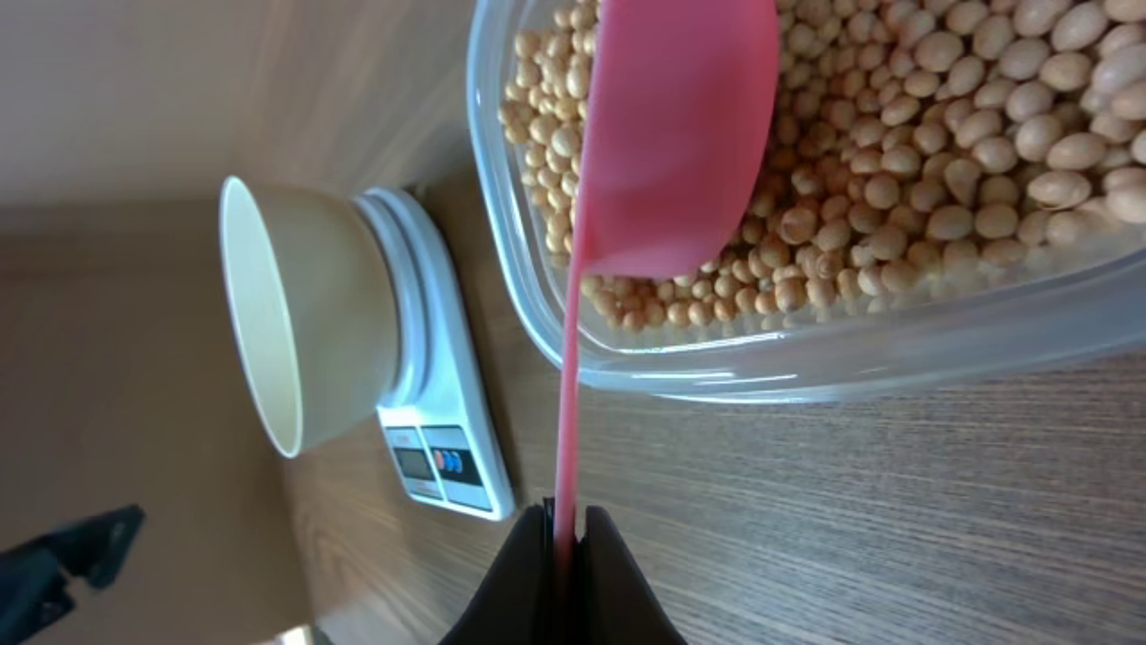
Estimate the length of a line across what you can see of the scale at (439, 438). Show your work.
Actual span ≈ 21.1 cm
Edge pixels: (375, 188), (460, 510)
Apparent span = sqrt((460 - 375)^2 + (510 - 188)^2) = 333 px
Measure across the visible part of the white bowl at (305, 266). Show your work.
Actual span ≈ 13.4 cm
Edge pixels: (289, 189), (338, 432)
Apparent span = sqrt((338 - 289)^2 + (432 - 189)^2) = 248 px
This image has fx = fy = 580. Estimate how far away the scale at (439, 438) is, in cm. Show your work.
Distance = focal length * actual span / apparent span = 580 * 21.1 / 333 = 36.8 cm
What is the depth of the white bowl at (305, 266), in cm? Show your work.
Distance = focal length * actual span / apparent span = 580 * 13.4 / 248 = 31.3 cm
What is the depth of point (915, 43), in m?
0.109
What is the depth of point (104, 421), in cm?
90.7
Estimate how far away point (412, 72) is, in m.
0.353
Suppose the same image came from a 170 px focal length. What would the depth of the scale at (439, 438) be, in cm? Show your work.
Distance = focal length * actual span / apparent span = 170 * 21.1 / 333 = 10.8 cm
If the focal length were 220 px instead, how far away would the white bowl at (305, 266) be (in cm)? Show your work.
Distance = focal length * actual span / apparent span = 220 * 13.4 / 248 = 11.9 cm
